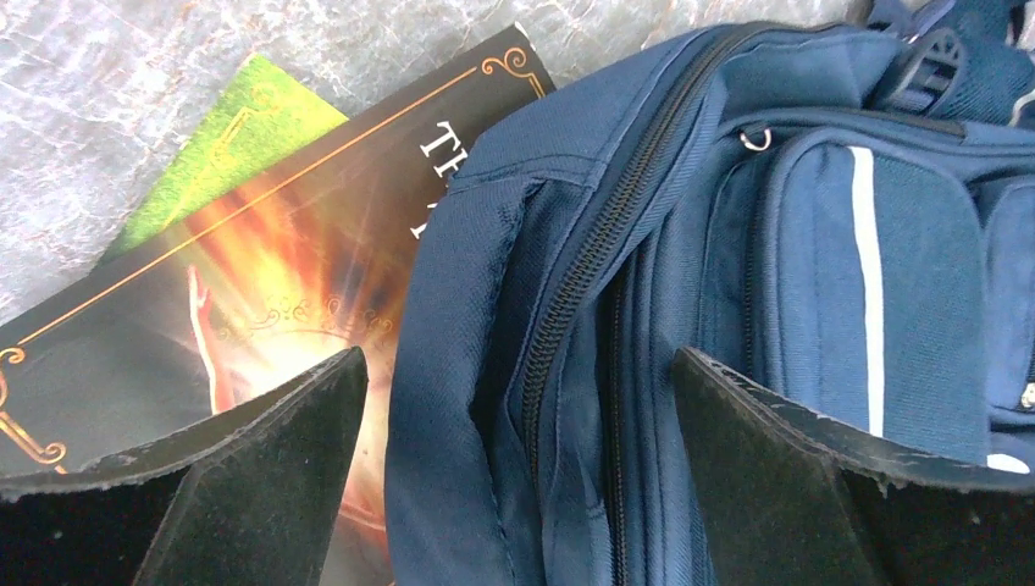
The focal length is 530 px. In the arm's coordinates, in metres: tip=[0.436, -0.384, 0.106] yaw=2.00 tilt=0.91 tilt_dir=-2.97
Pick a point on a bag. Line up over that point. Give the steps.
Bag: pixel (752, 202)
Where the gripper would land: (519, 360)
Gap right in the picture ≈ 0.073 m
Gap up in the picture ≈ 0.047 m
Picture right, in the arm's axes = (cos(yaw), sin(yaw)) = (cos(2.00), sin(2.00)) = (-0.416, 0.909)
Picture up, in the arm's axes = (-sin(yaw), cos(yaw)) = (-0.909, -0.416)
Move = gap right × picture right + gap up × picture up = 0.073 × (-0.416, 0.909) + 0.047 × (-0.909, -0.416) = (-0.073, 0.047) m
Goal = tip + move = (0.436, -0.384) + (-0.073, 0.047) = (0.363, -0.337) m
Distance to move = √((-0.073)² + 0.047²) = 0.087 m
Lined up to begin with (within 0.02 m)? 0.087 ≥ 0.02, so no
